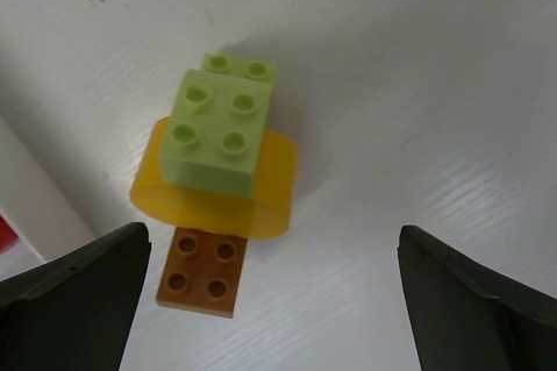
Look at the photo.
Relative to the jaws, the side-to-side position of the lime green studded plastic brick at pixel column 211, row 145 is 2 centimetres to the left.
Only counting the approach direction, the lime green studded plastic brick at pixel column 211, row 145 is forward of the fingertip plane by 2 centimetres.
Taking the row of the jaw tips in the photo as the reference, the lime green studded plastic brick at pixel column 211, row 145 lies above it.
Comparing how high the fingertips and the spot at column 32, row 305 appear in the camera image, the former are higher.
